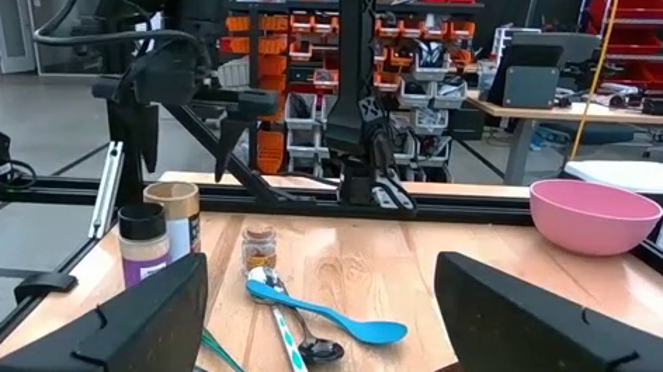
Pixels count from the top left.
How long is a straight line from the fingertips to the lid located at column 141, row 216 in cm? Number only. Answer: 34
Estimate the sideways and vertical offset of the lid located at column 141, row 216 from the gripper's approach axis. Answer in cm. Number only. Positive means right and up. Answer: -14, -12
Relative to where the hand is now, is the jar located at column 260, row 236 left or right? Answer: left
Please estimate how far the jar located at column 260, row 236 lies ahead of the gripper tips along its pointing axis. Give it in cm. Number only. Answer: 38
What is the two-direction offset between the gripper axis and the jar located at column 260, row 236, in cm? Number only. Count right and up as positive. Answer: -3, -18
